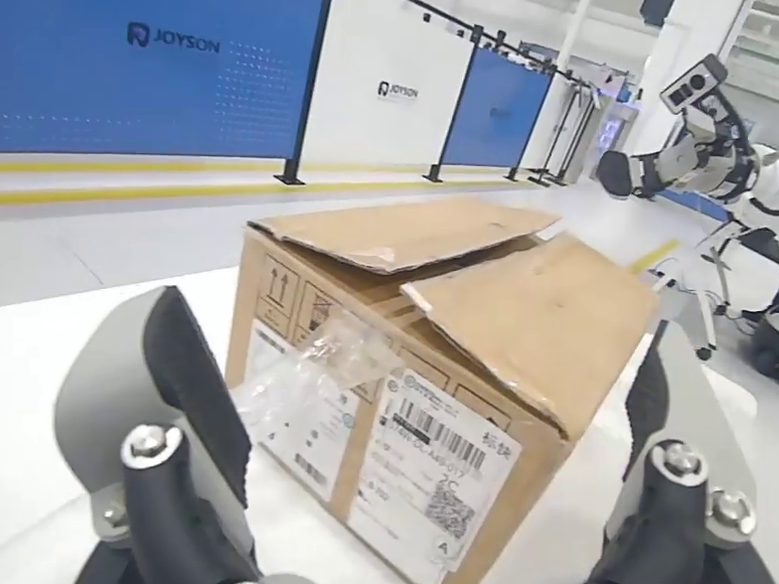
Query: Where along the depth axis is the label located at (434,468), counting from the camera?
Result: The depth is 26.9 centimeters.
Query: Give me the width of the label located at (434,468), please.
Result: Around 8.0 centimeters, I'd say.
